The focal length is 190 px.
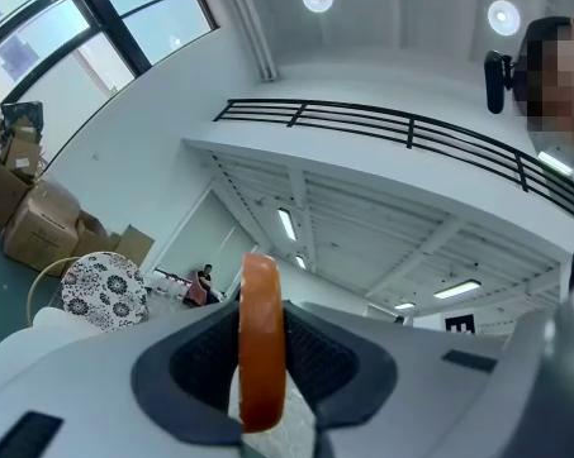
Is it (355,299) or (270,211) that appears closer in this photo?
(270,211)

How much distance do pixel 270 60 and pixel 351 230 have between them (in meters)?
3.764

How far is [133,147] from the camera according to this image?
202.3cm

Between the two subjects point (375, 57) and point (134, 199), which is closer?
point (134, 199)

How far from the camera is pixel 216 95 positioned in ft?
9.437

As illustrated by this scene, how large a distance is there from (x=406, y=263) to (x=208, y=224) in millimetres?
3978

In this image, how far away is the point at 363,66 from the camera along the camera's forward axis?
2.722 m

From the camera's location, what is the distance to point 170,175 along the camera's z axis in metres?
2.725

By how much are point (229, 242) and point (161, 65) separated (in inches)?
164.85

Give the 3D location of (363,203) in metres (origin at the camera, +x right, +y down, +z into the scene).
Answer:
(1.022, -0.333, 2.518)

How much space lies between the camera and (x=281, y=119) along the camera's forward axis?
2.554 meters

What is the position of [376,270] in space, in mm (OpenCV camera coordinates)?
(1925, 889, 4005)

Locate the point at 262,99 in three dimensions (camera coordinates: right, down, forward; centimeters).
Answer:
(-36.1, -229.9, 291.9)

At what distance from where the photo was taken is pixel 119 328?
0.641m

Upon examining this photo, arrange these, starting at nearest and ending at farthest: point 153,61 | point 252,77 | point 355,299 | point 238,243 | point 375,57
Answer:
point 153,61, point 375,57, point 252,77, point 238,243, point 355,299

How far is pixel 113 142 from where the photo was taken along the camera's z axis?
1747 mm

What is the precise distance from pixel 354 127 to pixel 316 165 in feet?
2.774

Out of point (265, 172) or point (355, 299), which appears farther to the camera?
point (355, 299)

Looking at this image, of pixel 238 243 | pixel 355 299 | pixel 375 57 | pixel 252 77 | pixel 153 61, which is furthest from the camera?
pixel 355 299

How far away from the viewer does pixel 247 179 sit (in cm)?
346.6

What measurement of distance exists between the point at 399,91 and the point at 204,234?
15.395ft

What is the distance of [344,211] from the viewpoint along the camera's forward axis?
2.901m

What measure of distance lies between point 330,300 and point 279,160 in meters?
5.007
